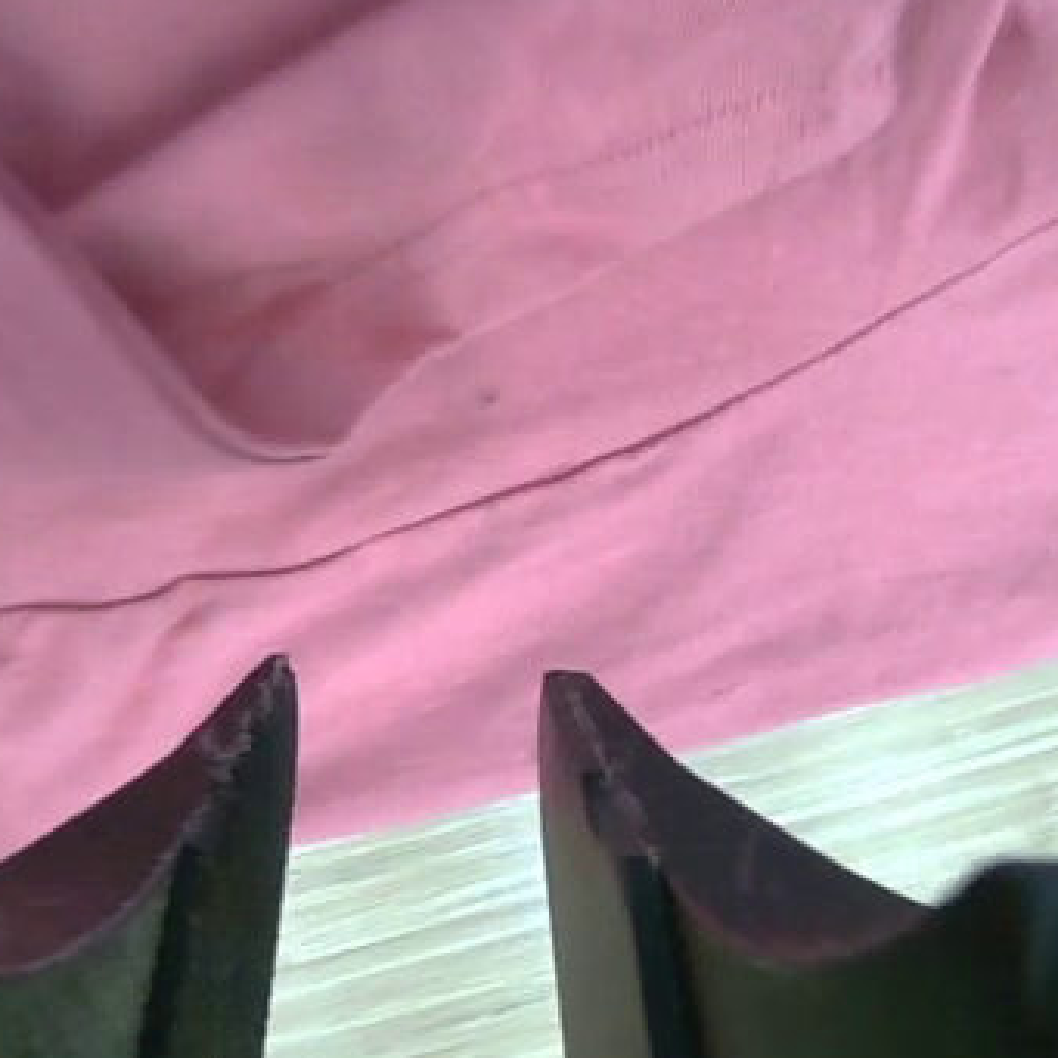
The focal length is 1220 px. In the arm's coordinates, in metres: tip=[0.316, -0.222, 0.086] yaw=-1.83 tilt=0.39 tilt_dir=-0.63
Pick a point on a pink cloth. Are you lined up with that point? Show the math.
Pink cloth: at (764, 255)
Spot straight below the gripper: (365, 432)
Offset right in the picture ≈ 0.069 m
Offset up in the picture ≈ 0.030 m
Picture right, in the arm's axes = (cos(yaw), sin(yaw)) = (cos(-1.83), sin(-1.83)) = (-0.256, -0.967)
Picture up, in the arm's axes = (-sin(yaw), cos(yaw)) = (0.967, -0.256)
Move = offset right × picture right + offset up × picture up = 0.069 × (-0.256, -0.967) + 0.030 × (0.967, -0.256) = (0.011, -0.074) m
New position = tip + move = (0.316, -0.222) + (0.011, -0.074) = (0.327, -0.296) m
Distance to move = √(0.011² + (-0.074)²) = 0.075 m
Lined up (within 0.02 m)? 0.075 ≥ 0.02, so no
